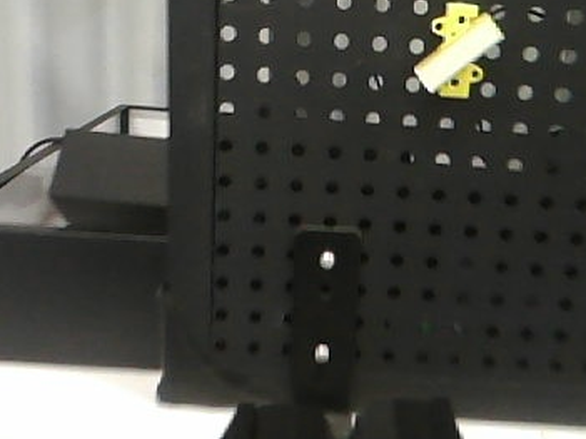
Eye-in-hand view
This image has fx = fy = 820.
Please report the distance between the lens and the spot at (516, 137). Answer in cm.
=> 35.0 cm.
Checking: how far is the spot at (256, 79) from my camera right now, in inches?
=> 13.8 in.
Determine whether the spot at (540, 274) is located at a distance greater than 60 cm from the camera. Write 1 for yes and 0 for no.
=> 0
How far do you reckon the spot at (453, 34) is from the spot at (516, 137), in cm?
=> 5.4 cm.
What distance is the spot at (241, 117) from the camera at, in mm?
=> 355 mm.
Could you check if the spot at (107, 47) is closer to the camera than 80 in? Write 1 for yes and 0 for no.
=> 1
